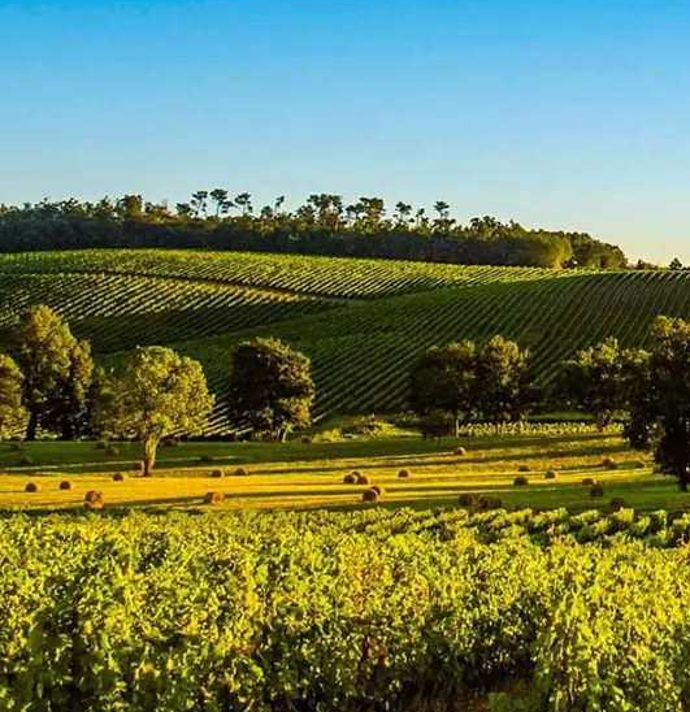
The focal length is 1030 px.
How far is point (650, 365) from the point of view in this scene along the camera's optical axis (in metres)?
53.6

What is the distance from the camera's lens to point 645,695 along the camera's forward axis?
15.2m

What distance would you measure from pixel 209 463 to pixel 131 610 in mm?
60140

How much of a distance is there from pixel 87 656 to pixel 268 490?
4163 cm

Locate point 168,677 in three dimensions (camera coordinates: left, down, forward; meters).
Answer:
(2.31, 4.20, 13.49)

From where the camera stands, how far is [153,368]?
69.0 meters

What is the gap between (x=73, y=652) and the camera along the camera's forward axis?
1340 centimetres

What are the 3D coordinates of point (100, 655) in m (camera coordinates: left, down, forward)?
(3.11, 3.82, 13.16)

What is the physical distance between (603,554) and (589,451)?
52.8 metres

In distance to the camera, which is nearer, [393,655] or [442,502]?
[393,655]

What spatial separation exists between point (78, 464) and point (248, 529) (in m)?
42.0

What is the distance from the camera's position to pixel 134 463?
238ft

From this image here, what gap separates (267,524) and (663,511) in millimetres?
18065

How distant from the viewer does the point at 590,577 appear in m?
18.0

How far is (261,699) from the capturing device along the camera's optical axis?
14.4 m

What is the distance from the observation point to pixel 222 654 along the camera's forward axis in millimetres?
13759

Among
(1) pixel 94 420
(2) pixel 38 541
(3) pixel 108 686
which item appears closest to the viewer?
(3) pixel 108 686

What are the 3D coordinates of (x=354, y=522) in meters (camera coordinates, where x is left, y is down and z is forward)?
(-0.33, 6.13, 37.78)

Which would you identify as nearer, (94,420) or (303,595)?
(303,595)

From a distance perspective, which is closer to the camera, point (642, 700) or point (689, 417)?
point (642, 700)

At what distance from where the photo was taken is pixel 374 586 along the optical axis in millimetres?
16759

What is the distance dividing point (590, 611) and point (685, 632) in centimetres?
293

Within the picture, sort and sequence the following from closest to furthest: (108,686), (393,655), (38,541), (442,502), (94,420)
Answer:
(108,686), (393,655), (38,541), (442,502), (94,420)
